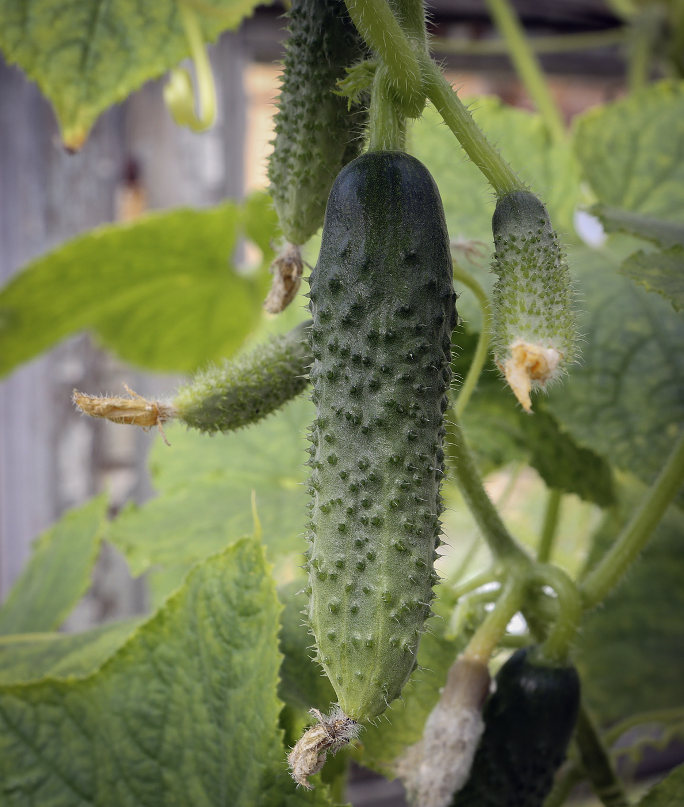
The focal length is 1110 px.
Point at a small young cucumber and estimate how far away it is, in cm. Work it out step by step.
Position in the image: (375, 425)
Edges: (363, 720), (387, 155)
Size in pixels = sqrt((387 - 363)^2 + (720 - 155)^2) = 566 px
Actual size ≈ 11.0 cm
Distance from the camera = focal length * actual size / size in pixels = 1110 * 11.0 / 566 = 21.6 cm
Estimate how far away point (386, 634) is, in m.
0.209
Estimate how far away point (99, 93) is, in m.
0.316
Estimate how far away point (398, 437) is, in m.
0.216
